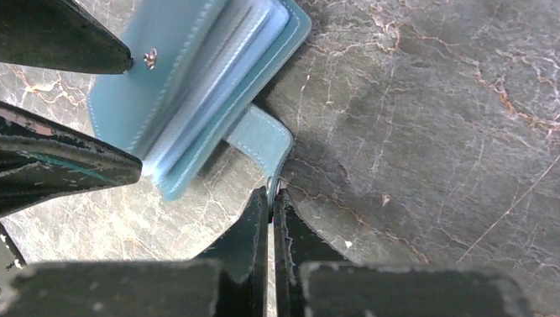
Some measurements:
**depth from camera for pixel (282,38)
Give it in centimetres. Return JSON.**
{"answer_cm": 13.7}

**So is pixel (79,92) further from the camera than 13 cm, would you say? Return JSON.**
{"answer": true}

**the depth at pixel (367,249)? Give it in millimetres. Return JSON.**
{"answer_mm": 144}

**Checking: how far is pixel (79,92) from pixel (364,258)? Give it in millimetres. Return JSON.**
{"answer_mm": 191}

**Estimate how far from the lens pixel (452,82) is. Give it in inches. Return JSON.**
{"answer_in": 4.9}

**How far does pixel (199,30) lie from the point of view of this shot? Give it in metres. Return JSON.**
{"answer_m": 0.130}

